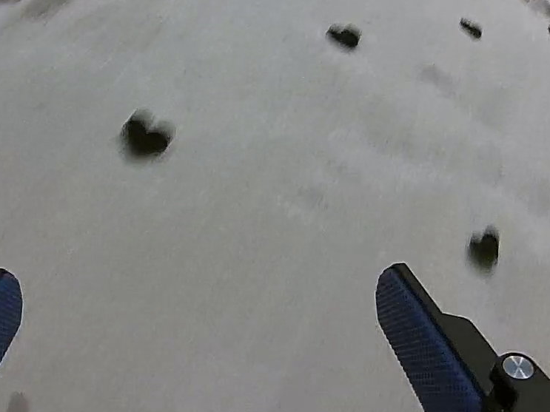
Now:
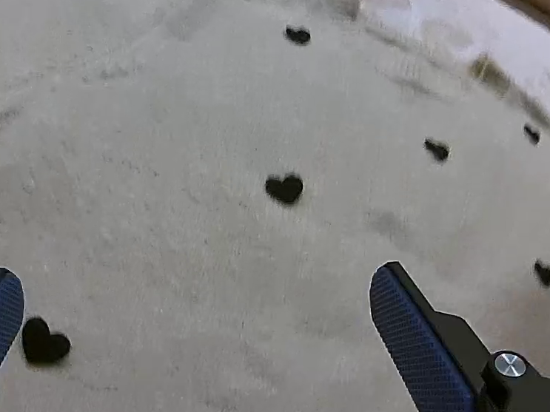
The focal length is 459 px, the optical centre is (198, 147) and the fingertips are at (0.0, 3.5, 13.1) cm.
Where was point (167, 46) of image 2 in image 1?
out of view
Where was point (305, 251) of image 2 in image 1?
[363, 86]
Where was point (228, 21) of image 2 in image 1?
out of view
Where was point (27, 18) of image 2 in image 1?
out of view
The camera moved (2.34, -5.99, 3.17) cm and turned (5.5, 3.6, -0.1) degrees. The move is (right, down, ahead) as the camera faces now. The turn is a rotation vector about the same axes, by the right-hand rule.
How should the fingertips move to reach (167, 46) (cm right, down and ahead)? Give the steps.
In image 1: out of view, so can't triangulate
Depth by eye ≈ 27.8 cm
Right of the camera = (x − centre x) × depth / focal length = (167 − 198) × 27.8 / 459 = -1.9 cm
Down from the camera = (y − centre y) × depth / focal length = (46 − 147) × 27.8 / 459 = -6.1 cm
Offset = (right, down, depth) − fingertips = (-1.9, -6.1, 27.8) − (0.0, 3.5, 13.1) = (-1.9, -9.6, 14.7) cm
If I closed now, would that point be between the fingertips? no
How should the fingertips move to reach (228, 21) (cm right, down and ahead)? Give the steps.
In image 1: out of view, so can't triangulate
Depth by eye ≈ 31.0 cm
Right of the camera ≈ 2.0 cm
Down from the camera ≈ -8.8 cm
Offset = (right, down, depth) − fingertips = (2.0, -8.8, 31.0) − (0.0, 3.5, 13.1) = (2.0, -12.3, 17.9) cm
If I closed now, would that point be between the fingertips? no
